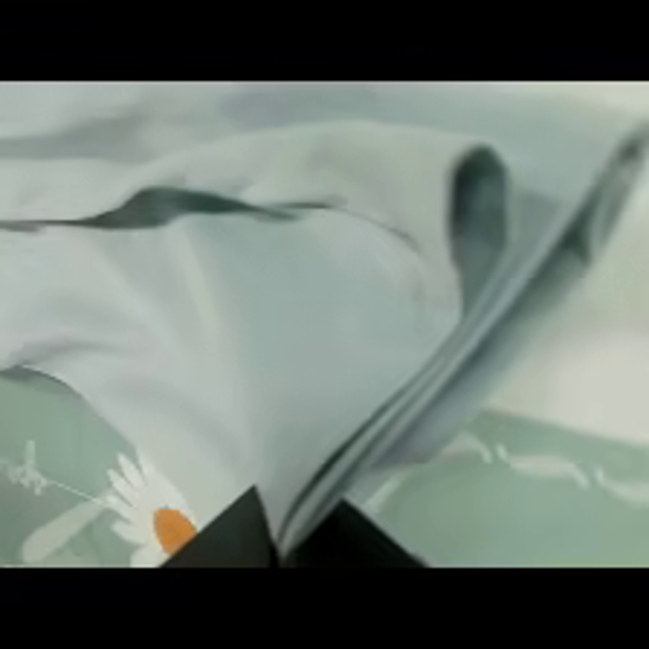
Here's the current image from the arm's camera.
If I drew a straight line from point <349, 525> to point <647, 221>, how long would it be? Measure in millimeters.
126 millimeters or so.
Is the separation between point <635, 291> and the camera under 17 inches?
Yes
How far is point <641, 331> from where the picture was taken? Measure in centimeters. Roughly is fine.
Estimated at 21 centimeters.
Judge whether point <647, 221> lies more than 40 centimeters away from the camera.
No
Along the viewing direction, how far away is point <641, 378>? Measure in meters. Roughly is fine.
It's about 0.21 meters away.
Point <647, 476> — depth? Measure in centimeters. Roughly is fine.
Point <647, 476> sits about 21 centimeters away.
